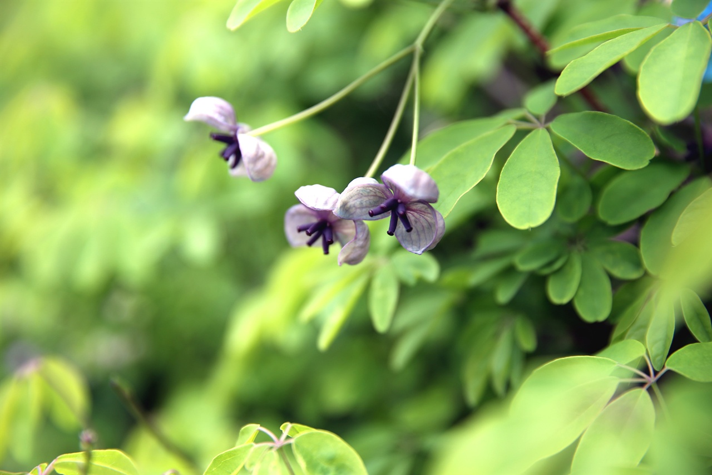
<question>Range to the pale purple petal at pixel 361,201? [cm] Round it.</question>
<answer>18 cm.</answer>
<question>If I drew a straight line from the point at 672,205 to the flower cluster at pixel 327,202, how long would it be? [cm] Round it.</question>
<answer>Roughly 10 cm.</answer>
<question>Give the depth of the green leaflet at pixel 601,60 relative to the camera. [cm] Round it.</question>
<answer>It's 18 cm away.</answer>
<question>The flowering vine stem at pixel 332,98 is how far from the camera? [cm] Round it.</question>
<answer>That's 21 cm.</answer>
